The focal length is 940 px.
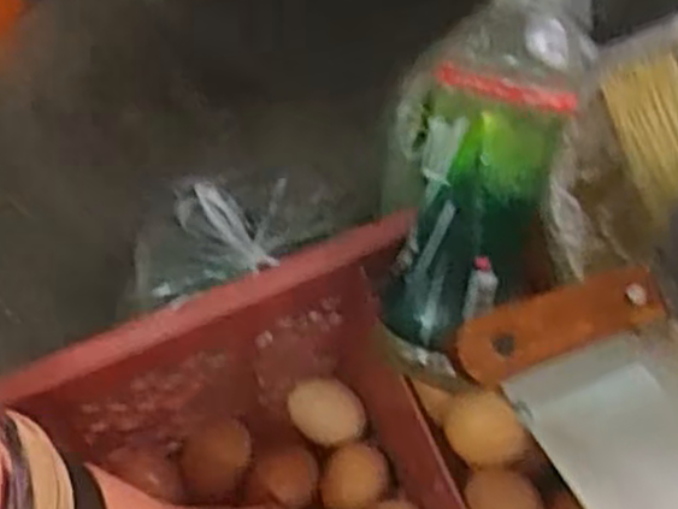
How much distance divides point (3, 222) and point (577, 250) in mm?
1149

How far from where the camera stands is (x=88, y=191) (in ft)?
4.851

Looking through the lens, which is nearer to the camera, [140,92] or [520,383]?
[520,383]

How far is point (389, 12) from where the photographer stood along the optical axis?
1.779m

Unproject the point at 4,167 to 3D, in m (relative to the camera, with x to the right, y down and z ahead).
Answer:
(-0.526, -0.137, 1.458)

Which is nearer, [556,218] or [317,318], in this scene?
[556,218]

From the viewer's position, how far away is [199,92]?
5.050 ft

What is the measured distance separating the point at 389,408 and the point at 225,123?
3.215 ft

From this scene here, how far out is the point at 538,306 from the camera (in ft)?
1.383

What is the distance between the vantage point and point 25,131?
1.473 meters

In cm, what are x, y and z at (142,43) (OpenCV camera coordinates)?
(-33.2, -35.6, 156.8)

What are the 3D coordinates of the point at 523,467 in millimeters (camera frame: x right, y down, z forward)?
(96, 112, 503)

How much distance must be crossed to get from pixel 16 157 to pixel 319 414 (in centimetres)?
101.9

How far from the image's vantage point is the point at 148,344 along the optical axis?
1.563ft

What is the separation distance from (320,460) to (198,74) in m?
1.062

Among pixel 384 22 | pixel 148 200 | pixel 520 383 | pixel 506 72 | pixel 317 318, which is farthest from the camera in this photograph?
pixel 384 22

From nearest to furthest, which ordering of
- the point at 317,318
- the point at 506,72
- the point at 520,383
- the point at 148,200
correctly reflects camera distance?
1. the point at 506,72
2. the point at 520,383
3. the point at 317,318
4. the point at 148,200

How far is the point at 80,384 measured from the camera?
473 mm

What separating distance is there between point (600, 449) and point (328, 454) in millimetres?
187

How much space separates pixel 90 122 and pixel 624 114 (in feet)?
3.815

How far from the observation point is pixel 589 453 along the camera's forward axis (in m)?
0.478

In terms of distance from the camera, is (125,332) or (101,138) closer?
(125,332)

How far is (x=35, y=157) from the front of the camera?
1.468 metres
